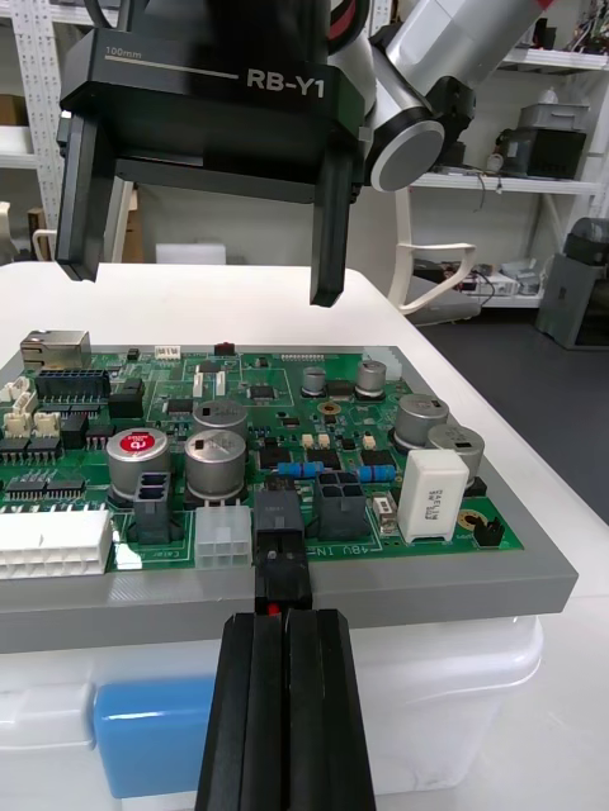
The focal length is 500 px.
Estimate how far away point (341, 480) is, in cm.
14.6
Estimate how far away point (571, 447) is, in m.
2.015
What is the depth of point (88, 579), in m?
0.123
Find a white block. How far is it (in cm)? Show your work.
Location: (433, 497)
Edges: (423, 539), (442, 449)
Size in pixels = sqrt((442 - 423)^2 + (539 - 449)^2) = 92 px
True size: about 2.6 cm
Depth = focal length * true size / size in pixels = 500 * 2.6 / 92 = 14.1 cm
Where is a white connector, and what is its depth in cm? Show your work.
Location: (222, 544)
Edges: (223, 506), (223, 565)
Size in pixels = 565 - 506 = 59 px
True size: about 1.6 cm
Depth = focal length * true size / size in pixels = 500 * 1.6 / 59 = 13.6 cm
